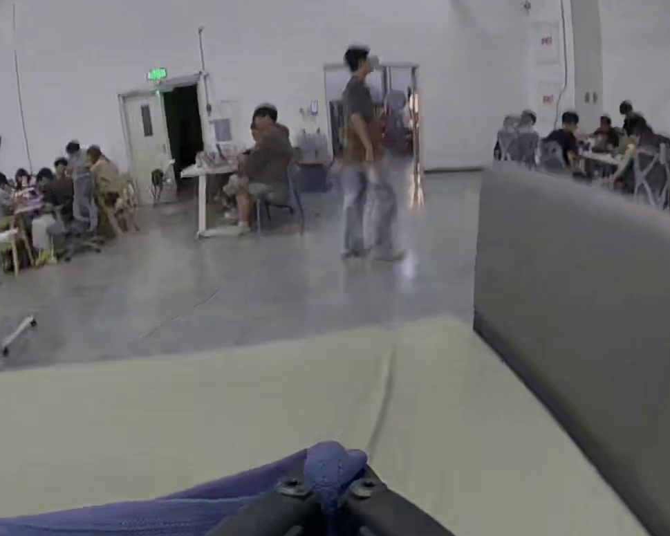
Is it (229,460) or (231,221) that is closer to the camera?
(229,460)

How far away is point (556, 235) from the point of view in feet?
2.495

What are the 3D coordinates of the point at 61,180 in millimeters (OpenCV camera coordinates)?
(-3065, -1030, 3675)

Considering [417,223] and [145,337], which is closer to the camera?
[145,337]

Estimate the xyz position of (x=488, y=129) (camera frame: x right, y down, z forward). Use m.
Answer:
(2.965, -2.702, 6.994)

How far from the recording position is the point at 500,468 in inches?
26.24

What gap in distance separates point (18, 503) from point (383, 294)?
2.320m

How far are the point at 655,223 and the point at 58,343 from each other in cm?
292.3

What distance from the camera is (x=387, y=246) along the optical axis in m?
3.296

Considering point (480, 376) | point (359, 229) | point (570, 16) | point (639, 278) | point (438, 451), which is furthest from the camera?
point (570, 16)

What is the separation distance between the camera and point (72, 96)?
211.28 inches

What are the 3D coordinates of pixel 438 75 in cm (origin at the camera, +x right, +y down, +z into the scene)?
(187.0, -350.5, 649.1)

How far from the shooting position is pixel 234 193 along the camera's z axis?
386.2 cm

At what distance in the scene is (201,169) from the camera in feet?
12.737

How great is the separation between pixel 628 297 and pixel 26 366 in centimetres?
280.8

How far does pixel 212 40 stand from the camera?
221.35 inches

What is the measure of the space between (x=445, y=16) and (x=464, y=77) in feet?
3.947

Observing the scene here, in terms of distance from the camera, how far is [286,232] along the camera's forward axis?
4.172 m

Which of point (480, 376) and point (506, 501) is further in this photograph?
point (480, 376)

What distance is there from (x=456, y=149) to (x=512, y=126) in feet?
9.476

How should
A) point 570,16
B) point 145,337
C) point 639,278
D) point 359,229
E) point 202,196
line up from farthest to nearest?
point 570,16, point 202,196, point 359,229, point 145,337, point 639,278

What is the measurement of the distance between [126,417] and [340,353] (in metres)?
0.616

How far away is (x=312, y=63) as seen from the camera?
608.0 cm
